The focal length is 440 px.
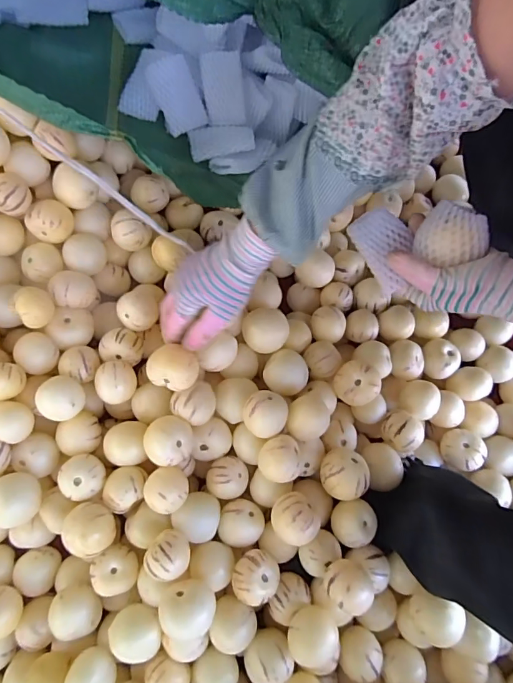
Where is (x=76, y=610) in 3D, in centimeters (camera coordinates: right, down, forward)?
(-19.0, 28.3, 48.1)

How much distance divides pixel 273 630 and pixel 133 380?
31.5 centimetres

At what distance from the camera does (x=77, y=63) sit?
21.23 inches

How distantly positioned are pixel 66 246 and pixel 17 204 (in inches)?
2.68

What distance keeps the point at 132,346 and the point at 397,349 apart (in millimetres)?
337

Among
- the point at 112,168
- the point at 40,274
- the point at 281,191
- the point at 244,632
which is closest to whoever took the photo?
the point at 281,191

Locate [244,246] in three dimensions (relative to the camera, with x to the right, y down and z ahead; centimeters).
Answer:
(-1.2, -9.5, 43.2)

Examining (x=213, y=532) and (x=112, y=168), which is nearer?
(x=213, y=532)

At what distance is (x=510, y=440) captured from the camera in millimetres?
587

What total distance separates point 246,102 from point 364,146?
12.25 inches

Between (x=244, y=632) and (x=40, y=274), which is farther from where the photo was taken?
(x=40, y=274)

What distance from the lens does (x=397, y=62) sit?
287 mm

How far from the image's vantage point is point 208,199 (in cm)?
56.7

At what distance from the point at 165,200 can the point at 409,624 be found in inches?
22.69

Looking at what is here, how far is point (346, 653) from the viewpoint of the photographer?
48.2cm

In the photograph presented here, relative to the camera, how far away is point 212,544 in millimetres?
499

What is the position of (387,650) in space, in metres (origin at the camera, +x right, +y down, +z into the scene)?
(0.143, 0.336, 0.496)

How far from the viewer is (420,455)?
596 millimetres

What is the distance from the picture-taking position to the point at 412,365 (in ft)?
1.868

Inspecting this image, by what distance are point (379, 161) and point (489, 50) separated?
10.4 centimetres

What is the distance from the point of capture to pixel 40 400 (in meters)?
0.479

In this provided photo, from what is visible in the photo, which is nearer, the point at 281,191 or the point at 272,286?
the point at 281,191

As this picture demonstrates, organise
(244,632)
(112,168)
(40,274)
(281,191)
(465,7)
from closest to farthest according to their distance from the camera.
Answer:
1. (465,7)
2. (281,191)
3. (244,632)
4. (40,274)
5. (112,168)
